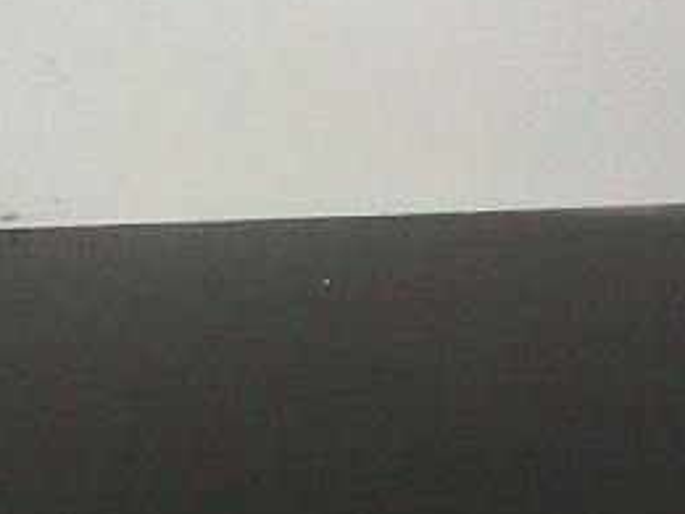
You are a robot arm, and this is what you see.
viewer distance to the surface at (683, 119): 32.4 inches
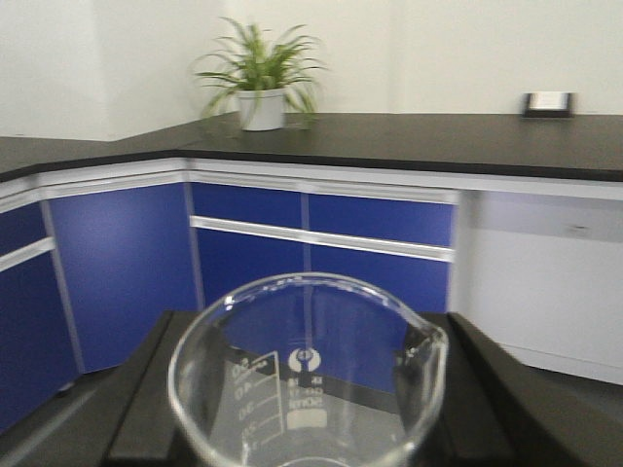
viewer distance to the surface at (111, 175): 53.7 inches
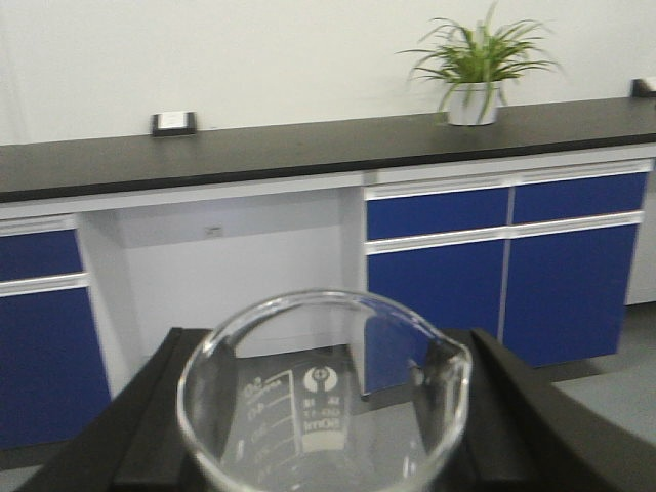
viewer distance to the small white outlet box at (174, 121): 69.0 inches
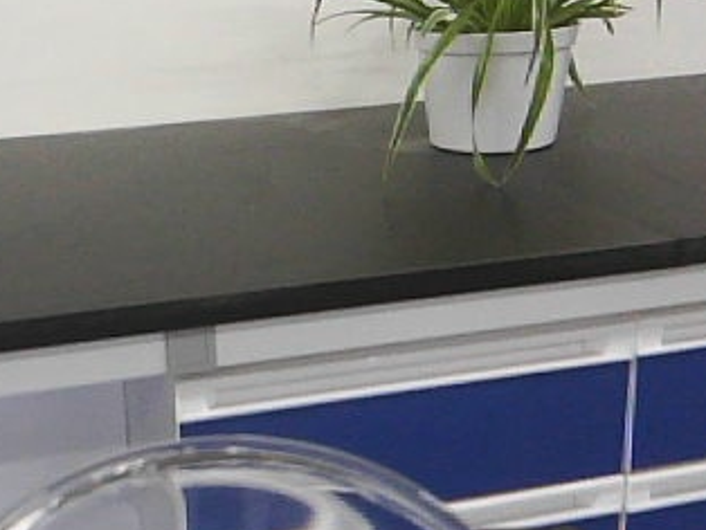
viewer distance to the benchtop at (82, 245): 36.7 inches
